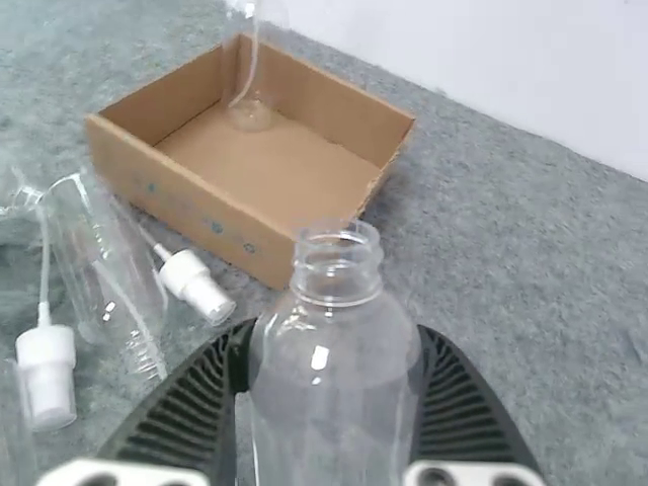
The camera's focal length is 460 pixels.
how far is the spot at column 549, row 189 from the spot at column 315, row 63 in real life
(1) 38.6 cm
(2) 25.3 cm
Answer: 2
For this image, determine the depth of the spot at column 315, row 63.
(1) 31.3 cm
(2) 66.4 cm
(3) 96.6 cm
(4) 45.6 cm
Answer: 4
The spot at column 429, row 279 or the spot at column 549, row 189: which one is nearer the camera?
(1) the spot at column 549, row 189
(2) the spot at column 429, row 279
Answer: 2
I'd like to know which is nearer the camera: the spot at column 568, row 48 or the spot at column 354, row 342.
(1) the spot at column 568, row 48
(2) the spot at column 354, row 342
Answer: 2
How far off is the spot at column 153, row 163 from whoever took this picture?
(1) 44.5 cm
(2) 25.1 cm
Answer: 2
